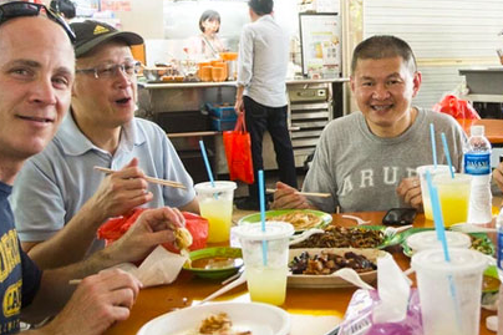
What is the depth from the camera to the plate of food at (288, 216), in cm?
240.5
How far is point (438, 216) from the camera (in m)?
1.192
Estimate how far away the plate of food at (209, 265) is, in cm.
193.1
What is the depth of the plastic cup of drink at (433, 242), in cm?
153.8
